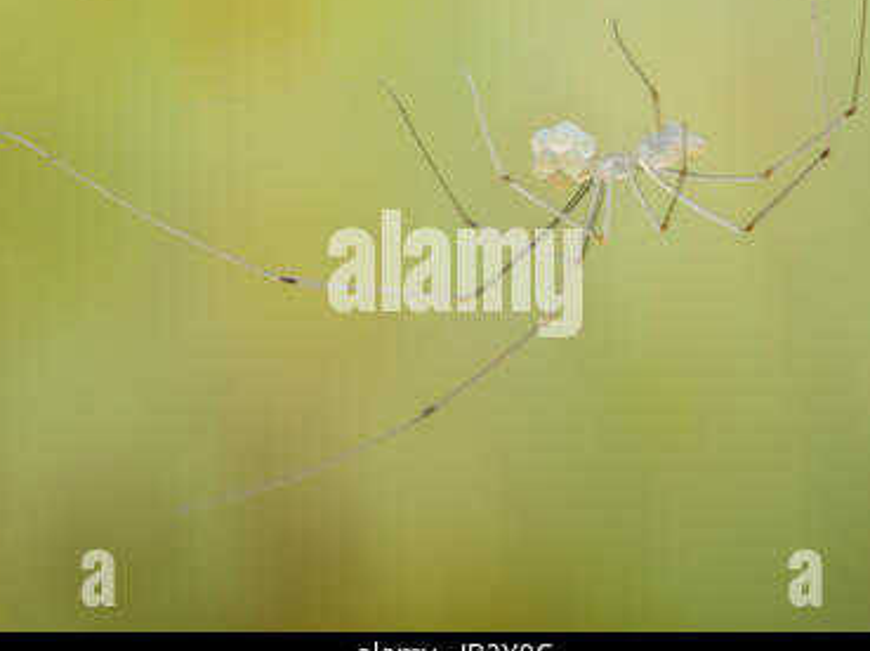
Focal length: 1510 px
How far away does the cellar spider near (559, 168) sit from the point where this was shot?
3 inches
